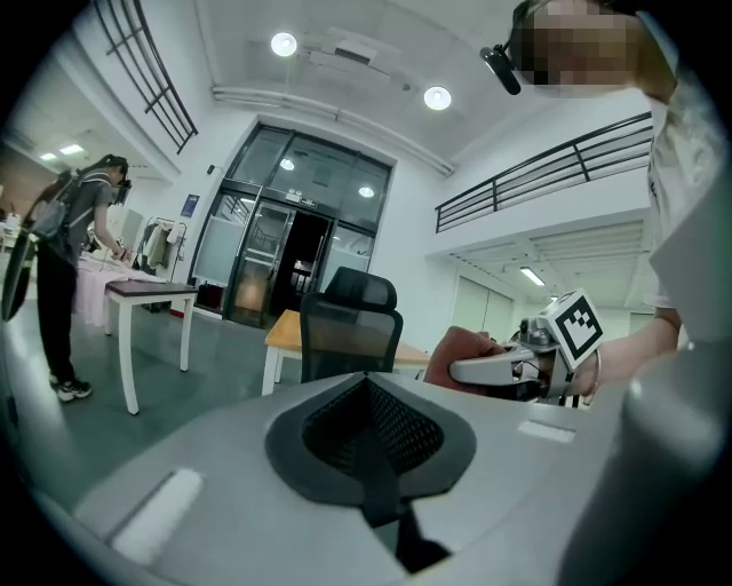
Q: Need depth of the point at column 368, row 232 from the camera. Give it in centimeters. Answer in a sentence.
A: The camera's distance to the point at column 368, row 232 comes out to 362 cm.
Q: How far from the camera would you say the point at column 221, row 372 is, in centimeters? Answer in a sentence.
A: The range from the camera to the point at column 221, row 372 is 127 cm.
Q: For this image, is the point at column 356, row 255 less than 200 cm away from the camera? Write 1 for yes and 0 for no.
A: 0
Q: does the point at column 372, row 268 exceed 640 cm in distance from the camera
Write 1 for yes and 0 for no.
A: 0
